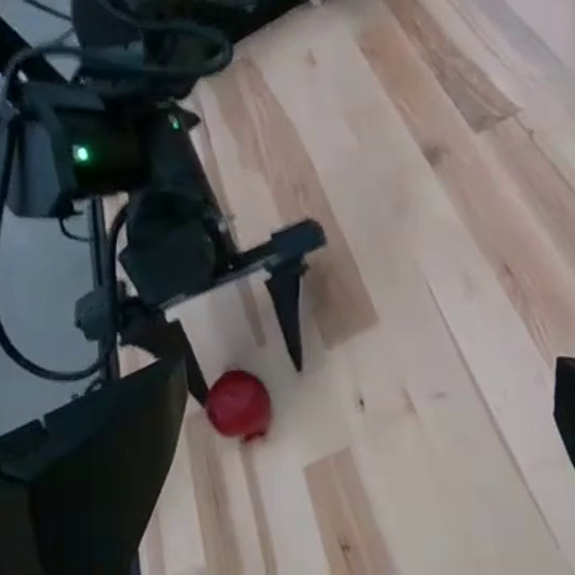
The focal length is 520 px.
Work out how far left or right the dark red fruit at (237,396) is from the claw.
Left 0.070 m
